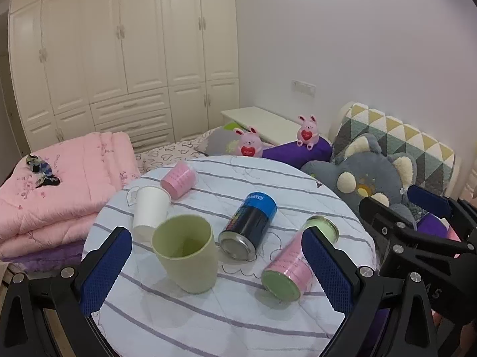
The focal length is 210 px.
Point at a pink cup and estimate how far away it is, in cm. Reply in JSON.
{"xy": [180, 180], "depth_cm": 43.9}
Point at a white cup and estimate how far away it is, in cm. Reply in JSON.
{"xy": [150, 213], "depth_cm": 34.3}
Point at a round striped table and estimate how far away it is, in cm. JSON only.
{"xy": [220, 326], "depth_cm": 21.2}
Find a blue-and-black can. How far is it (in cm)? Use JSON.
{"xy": [250, 226], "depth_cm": 29.8}
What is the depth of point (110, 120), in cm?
175.5
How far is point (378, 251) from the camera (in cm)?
56.9
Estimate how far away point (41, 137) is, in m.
1.471
